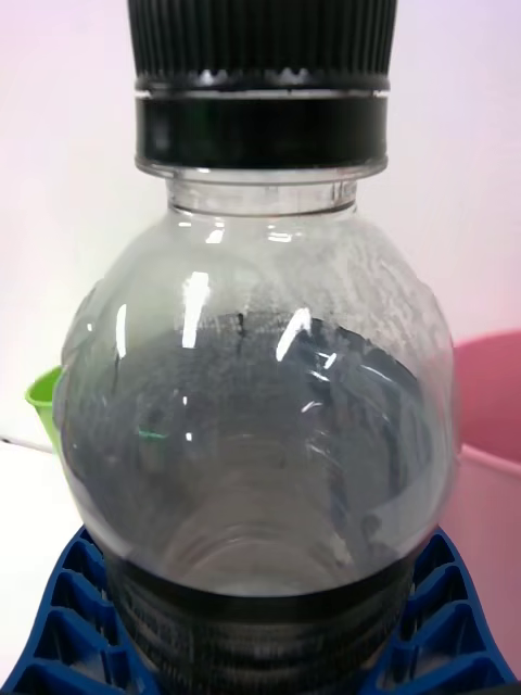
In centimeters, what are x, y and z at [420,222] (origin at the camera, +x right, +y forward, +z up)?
(13.1, 33.8, 10.2)

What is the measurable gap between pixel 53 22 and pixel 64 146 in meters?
0.10

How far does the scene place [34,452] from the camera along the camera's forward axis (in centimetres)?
84.3

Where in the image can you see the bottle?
(262,413)

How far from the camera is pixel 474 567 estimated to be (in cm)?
22.7

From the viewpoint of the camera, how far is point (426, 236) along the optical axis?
1.119ft

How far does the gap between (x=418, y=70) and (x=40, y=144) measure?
388 mm

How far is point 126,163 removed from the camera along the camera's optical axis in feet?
1.36

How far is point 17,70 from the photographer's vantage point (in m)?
0.43

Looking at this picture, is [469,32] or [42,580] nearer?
[469,32]

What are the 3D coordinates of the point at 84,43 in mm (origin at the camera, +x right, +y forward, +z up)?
(-156, 382, 279)

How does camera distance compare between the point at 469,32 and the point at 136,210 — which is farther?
the point at 136,210

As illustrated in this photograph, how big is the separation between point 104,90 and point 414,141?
28.3 cm

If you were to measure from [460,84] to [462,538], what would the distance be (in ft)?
0.96

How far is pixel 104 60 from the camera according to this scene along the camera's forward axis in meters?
0.38

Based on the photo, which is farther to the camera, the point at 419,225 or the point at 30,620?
the point at 30,620

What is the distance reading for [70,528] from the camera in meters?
0.58

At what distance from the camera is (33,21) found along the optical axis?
396mm
